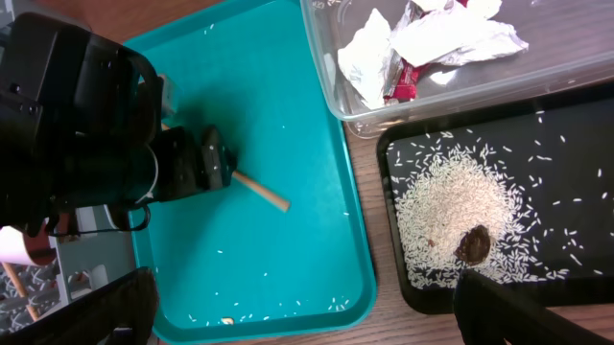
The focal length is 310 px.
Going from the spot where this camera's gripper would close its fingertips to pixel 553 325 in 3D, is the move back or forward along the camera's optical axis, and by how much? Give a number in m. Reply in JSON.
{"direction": "back", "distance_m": 0.034}

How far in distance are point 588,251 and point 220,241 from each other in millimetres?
393

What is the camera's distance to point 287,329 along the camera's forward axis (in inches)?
14.23

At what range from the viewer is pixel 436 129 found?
0.33m

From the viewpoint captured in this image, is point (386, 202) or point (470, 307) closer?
point (470, 307)

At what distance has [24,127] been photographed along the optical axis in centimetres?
18.4

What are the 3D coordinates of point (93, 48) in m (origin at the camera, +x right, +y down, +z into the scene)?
(-0.133, -0.078, 0.195)

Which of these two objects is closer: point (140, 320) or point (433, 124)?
point (140, 320)

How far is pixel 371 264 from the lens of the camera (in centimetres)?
33.6

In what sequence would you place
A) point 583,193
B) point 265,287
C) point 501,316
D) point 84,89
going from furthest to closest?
1. point 265,287
2. point 583,193
3. point 84,89
4. point 501,316

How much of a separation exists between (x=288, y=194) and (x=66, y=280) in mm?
259

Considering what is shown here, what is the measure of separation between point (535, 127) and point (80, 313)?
0.38 meters

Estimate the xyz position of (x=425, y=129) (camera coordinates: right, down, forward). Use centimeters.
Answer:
(13.1, -4.5, 33.6)

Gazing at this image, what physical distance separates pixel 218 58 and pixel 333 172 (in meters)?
0.21

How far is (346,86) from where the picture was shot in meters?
0.35

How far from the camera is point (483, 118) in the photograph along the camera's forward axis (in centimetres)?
32.1

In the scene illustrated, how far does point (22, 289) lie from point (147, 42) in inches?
15.56

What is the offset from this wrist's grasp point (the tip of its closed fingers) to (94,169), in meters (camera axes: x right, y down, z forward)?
(-0.150, -0.036, 0.126)

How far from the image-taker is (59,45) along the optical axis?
18.1 centimetres

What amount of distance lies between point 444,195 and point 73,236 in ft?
1.38

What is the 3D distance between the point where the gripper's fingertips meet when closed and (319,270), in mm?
281

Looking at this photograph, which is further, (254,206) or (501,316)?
(254,206)

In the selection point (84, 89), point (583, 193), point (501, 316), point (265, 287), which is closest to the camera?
point (501, 316)

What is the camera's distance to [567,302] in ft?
0.97

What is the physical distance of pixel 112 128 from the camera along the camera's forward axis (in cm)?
22.0

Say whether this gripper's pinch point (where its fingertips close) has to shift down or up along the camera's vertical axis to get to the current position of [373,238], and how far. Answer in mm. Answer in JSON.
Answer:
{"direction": "down", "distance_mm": 40}

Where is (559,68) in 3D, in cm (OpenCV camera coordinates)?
(18.4, -7.4, 22.2)
